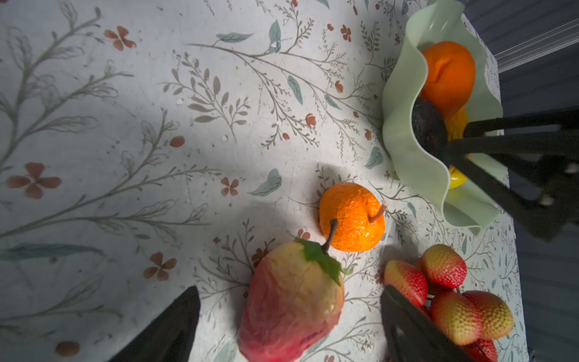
quick depth q: does the fruit bowl seen at 467,207 need to go farther from the cam or closer to the cam to get to the big orange seen at 348,204? -> Closer
To get the fruit bowl seen at 467,207 over to the big orange seen at 348,204, would it have to go right or left in the image? -> Left
Which side of the frame should the red strawberry-like fruit seen at 403,275 be slid toward to align with the gripper? -> Left
To be placed on the red strawberry-like fruit seen at 403,275, does the fruit bowl seen at 467,207 have to go down or up in the frame? -> Down
Given the big orange seen at 348,204, is the red strawberry-like fruit seen at 403,275 down or up from it in the picture? -> Down
would the gripper's fingertips end up short of the red strawberry-like fruit seen at 403,275 after going 30 mm forward? Write 1 for yes and 0 for no. -> 1
